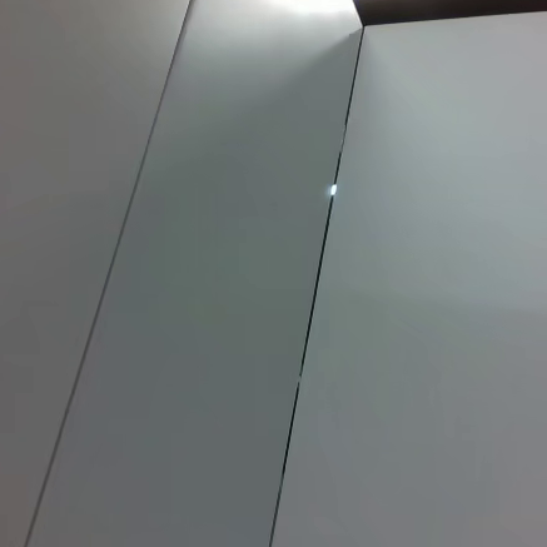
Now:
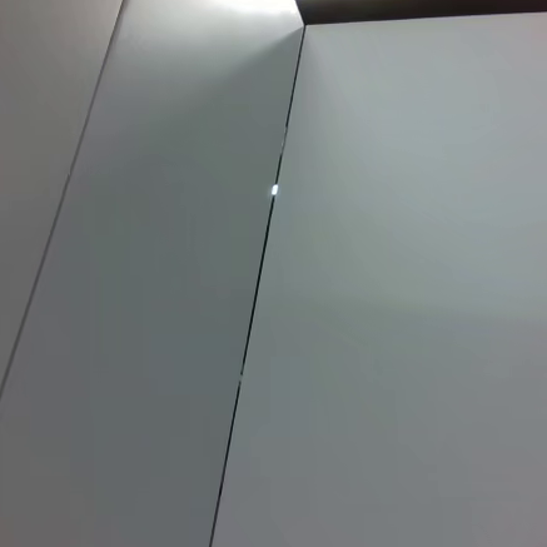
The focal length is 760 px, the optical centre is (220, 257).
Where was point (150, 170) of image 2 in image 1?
[213, 172]
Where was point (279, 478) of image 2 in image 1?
[339, 474]
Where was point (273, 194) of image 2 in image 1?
[332, 194]
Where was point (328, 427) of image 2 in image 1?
[387, 424]
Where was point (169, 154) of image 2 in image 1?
[231, 156]
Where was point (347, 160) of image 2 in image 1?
[406, 159]
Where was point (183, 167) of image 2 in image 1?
[244, 168]
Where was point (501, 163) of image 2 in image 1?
out of view
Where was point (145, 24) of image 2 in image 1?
[208, 31]
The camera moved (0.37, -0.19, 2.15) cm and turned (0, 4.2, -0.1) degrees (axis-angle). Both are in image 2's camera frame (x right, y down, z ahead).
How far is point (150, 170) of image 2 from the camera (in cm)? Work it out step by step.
Same point in image 1: (213, 172)
Lens distortion: small
Without the rotation = (213, 172) rotated by (0, -4.2, 0.1) degrees = (157, 172)
Shift in x = 157 − 150 = 7 px, too small to triangulate
Estimated depth ≈ 67.7 cm
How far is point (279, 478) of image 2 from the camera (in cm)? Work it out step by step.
Same point in image 1: (339, 474)
Lens distortion: small
Without the rotation = (339, 474) rotated by (0, -4.2, 0.1) degrees = (282, 472)
Shift in y = 472 − 478 = -6 px, too small to triangulate
Estimated depth ≈ 85.6 cm
